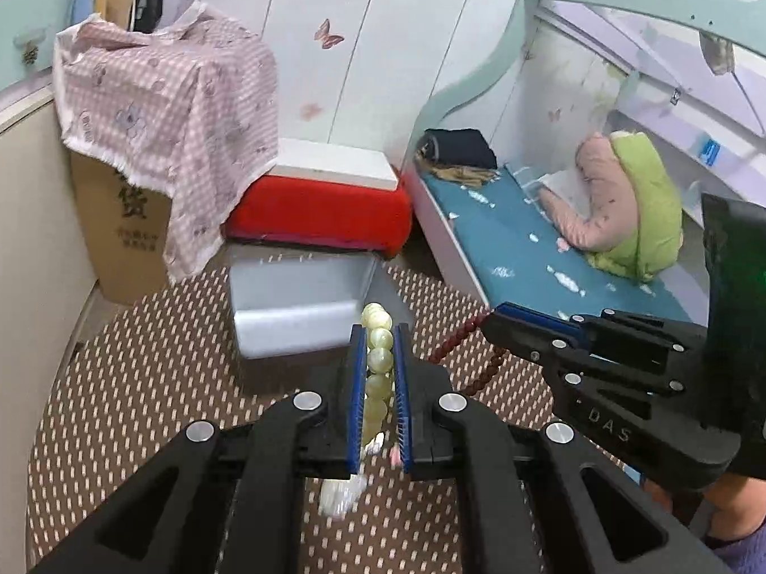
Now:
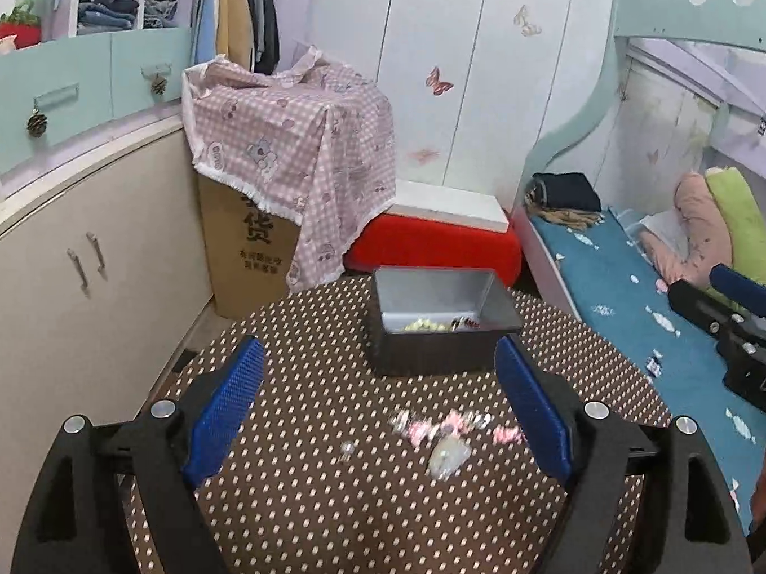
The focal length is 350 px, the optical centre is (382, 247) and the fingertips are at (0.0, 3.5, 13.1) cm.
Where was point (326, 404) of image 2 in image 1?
[188, 424]
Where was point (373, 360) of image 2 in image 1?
[234, 367]
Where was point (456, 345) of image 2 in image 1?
[324, 357]
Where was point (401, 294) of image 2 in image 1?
[266, 287]
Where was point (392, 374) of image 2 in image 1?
[252, 386]
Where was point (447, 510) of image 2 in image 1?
[351, 551]
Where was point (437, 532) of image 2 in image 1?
out of view
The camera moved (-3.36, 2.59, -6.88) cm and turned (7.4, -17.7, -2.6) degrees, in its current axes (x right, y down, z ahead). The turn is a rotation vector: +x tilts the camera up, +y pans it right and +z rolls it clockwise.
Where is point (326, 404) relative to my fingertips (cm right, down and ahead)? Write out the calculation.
Match in image 1: (188, 424)
Lens distortion: too large to triangulate
Estimated depth ≈ 29.5 cm
Right of the camera ≈ -5.1 cm
Down from the camera ≈ 14.3 cm
From the fingertips = (right, down, depth) - fingertips = (-5.1, 14.3, 29.5) - (0.0, 3.5, 13.1) = (-5.1, 10.8, 16.4) cm
Is that point where the fingertips would close? no
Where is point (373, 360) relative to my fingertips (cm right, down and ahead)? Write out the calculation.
Match in image 1: (234, 367)
Lens distortion: too large to triangulate
Estimated depth ≈ 33.5 cm
Right of the camera ≈ -0.8 cm
Down from the camera ≈ 11.2 cm
From the fingertips = (right, down, depth) - fingertips = (-0.8, 11.2, 33.5) - (0.0, 3.5, 13.1) = (-0.8, 7.7, 20.4) cm
Is that point where the fingertips would close? no
